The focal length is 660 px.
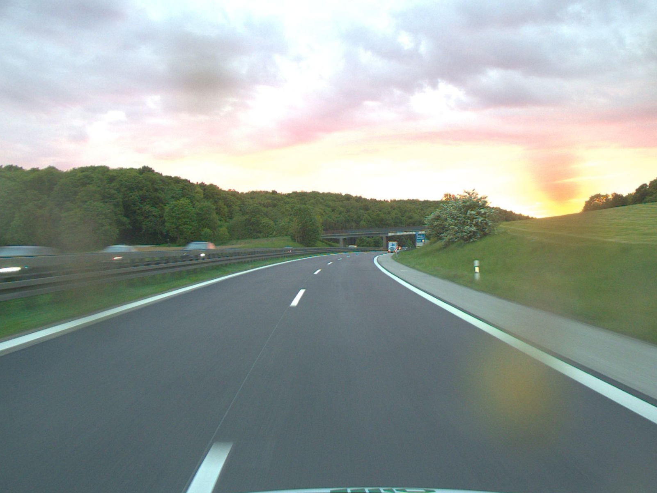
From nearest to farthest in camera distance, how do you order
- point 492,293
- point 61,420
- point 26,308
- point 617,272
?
point 61,420 → point 26,308 → point 617,272 → point 492,293

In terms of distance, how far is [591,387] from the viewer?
23.2 ft

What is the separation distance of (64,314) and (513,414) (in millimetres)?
10127

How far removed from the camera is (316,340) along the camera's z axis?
34.2 ft

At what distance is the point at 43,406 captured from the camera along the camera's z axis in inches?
247

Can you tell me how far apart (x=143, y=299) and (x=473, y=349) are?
1034cm

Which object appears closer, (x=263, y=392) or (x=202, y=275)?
(x=263, y=392)

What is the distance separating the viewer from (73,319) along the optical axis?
1301 centimetres

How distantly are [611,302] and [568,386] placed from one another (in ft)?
24.1

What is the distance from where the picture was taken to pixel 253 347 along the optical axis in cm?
986

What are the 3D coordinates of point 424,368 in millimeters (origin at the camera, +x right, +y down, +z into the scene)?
(1178, 1425, 8083)

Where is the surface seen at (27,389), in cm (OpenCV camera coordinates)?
(-309, 140, 692)

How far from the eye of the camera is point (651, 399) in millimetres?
6549

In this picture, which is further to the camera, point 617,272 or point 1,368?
point 617,272

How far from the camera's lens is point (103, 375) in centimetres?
758

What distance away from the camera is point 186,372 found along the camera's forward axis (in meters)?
7.93

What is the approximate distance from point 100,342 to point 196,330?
5.85ft

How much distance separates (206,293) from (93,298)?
16.2 ft

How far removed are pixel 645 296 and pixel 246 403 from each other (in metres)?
10.8

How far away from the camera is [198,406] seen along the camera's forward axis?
6.27m

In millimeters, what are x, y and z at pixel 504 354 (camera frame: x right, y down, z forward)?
(2490, 1460, 9330)

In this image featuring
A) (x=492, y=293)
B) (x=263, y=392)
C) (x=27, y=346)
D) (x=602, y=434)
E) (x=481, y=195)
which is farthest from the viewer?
(x=481, y=195)

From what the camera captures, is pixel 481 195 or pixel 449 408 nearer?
pixel 449 408
